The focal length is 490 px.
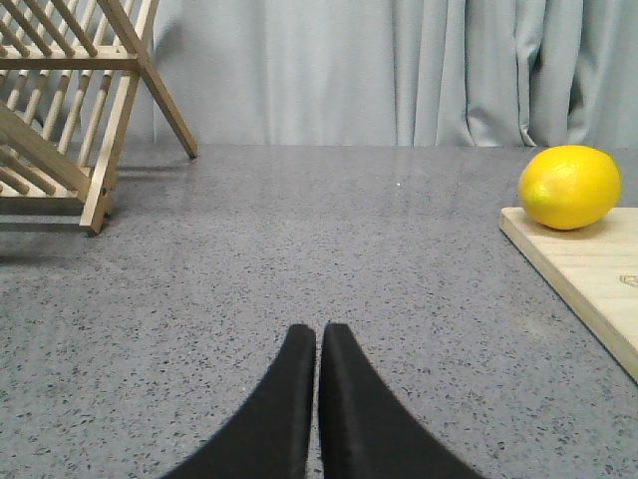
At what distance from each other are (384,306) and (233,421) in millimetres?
254

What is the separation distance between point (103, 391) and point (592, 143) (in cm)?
74.5

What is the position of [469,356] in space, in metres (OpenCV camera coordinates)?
(0.082, 0.075, 0.270)

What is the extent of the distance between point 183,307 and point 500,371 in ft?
0.63

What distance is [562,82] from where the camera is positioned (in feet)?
2.29

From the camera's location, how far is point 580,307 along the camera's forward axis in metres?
0.30

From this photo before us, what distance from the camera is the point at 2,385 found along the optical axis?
250mm

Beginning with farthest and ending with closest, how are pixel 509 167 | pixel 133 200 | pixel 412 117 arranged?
1. pixel 412 117
2. pixel 509 167
3. pixel 133 200

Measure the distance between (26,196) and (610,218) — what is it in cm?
48.9

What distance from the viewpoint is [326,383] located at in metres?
0.10

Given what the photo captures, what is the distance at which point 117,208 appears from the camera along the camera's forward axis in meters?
0.50

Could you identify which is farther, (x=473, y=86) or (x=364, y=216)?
(x=473, y=86)

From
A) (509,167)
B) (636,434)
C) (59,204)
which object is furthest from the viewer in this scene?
(509,167)

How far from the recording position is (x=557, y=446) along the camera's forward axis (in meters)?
0.21

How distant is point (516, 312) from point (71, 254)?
332 mm

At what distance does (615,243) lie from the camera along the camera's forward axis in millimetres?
365

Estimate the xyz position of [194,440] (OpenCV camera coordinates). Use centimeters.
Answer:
(-5.5, 9.7, 21.7)

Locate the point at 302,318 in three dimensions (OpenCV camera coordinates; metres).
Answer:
(-0.011, 0.062, 0.306)

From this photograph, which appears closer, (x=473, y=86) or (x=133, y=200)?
(x=133, y=200)

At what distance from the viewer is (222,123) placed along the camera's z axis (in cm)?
75.4

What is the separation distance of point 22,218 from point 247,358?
1.064 feet

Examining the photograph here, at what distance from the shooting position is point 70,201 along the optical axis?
0.42 metres

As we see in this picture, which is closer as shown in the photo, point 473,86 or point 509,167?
point 509,167
